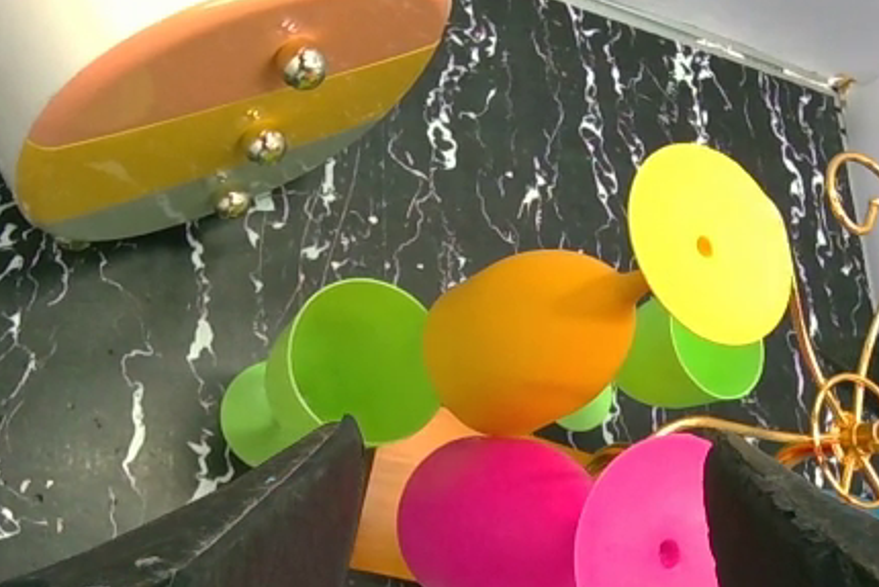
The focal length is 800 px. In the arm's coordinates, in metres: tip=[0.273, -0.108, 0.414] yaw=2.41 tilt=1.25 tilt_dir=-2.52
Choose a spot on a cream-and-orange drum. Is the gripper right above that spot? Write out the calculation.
Cream-and-orange drum: at (160, 21)
Going straight down, the gripper lands at: (160, 546)
Error right in the image: about -0.064 m
Error up in the image: about 0.175 m
Image right, in the arm's axes = (cos(yaw), sin(yaw)) = (cos(2.41), sin(2.41)) = (-0.744, 0.668)
Image up, in the arm's axes = (-sin(yaw), cos(yaw)) = (-0.668, -0.744)
Move = error right * image right + error up * image up = -0.064 * (-0.744, 0.668) + 0.175 * (-0.668, -0.744) = (-0.069, -0.173) m
New position = tip + move = (0.273, -0.108) + (-0.069, -0.173) = (0.204, -0.281) m
Distance to move = sqrt((-0.069)^2 + (-0.173)^2) = 0.186 m
Lined up (within 0.02 m)? 0.186 >= 0.02, so no
